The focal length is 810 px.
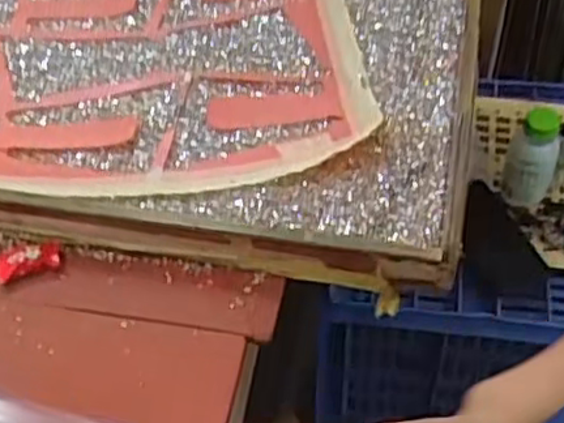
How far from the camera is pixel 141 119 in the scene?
726 mm

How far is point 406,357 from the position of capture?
3.290ft

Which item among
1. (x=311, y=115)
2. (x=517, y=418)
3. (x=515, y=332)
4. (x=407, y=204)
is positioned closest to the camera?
(x=517, y=418)

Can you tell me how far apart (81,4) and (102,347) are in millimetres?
428

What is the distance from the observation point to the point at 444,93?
2.339ft

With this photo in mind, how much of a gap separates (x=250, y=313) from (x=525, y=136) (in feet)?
1.58

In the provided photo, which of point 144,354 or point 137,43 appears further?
point 137,43

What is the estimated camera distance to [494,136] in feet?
3.63

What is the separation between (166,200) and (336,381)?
1.443ft

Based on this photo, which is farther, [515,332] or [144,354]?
[515,332]

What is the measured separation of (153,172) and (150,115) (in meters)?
0.07

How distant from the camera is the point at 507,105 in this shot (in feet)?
3.75

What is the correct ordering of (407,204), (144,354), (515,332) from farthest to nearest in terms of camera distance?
(515,332), (407,204), (144,354)

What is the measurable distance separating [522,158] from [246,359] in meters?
0.50

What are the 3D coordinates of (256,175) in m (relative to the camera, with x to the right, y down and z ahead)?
(-0.021, -0.029, 0.665)

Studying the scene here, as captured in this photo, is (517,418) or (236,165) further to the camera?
(236,165)

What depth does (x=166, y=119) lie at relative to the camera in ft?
2.37

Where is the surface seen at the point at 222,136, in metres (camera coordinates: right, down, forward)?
(-0.052, -0.065, 0.707)

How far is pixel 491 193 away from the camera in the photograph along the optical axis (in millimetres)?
1028

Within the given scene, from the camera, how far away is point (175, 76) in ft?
2.50

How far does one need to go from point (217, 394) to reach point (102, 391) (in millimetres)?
81

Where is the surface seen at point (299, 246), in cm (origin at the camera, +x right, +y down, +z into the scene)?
(1.3, 2.6, 58.5)

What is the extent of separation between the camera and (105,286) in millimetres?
608
